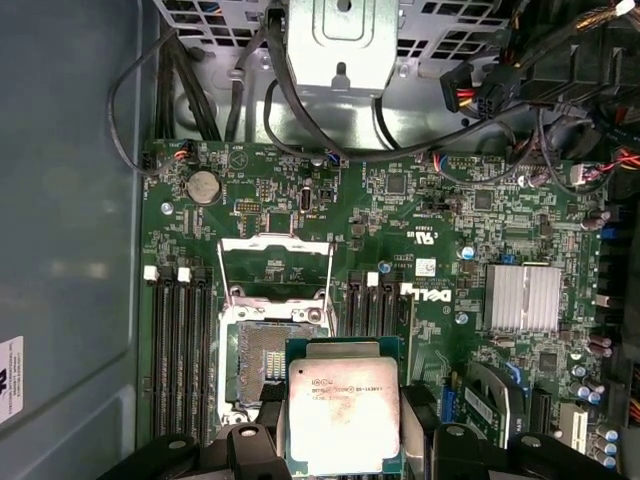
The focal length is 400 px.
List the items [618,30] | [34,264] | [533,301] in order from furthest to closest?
[533,301] > [618,30] > [34,264]

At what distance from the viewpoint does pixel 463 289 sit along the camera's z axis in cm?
26.1

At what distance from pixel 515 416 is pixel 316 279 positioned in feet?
0.438

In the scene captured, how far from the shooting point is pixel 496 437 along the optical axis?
0.195 metres

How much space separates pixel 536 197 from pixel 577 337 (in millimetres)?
99

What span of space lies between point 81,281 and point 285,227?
118 mm

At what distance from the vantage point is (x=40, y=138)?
156mm

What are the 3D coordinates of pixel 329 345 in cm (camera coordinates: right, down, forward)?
(0.4, 4.0, 15.6)

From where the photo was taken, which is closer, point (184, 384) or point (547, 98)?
point (547, 98)

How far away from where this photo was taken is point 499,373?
215 millimetres

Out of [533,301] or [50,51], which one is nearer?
[50,51]

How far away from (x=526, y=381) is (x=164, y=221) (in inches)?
10.33

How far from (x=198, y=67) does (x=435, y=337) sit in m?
0.241

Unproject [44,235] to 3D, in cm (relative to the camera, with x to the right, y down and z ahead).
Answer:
(-11.5, -0.4, 16.3)

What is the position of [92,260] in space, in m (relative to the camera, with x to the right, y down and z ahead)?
(-0.117, 0.008, 0.201)

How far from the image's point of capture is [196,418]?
10.14 inches

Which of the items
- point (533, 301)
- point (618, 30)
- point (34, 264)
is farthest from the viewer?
point (533, 301)

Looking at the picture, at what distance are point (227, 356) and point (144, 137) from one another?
0.151m

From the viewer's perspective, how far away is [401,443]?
5.71 inches

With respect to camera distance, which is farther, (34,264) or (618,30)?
(618,30)

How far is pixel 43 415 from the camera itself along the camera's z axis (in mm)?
168

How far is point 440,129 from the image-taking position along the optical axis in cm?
26.9

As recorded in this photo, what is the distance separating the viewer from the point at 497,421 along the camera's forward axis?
196 mm
